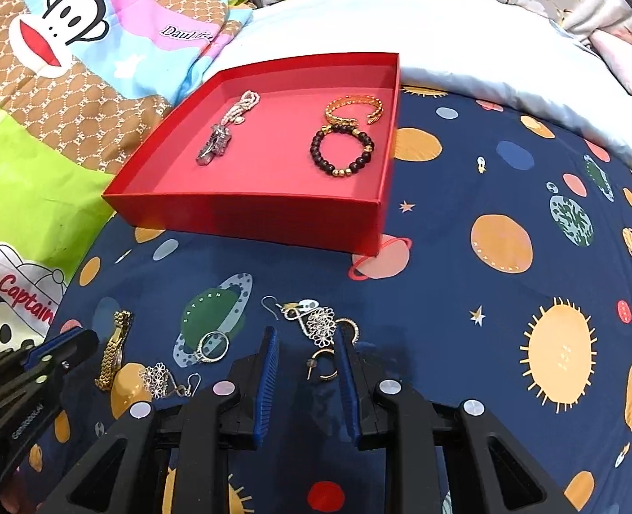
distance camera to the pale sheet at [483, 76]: 22.7 cm
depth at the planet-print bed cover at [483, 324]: 13.4 cm
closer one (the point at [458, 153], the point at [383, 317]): the point at [383, 317]
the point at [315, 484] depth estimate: 10.8 cm
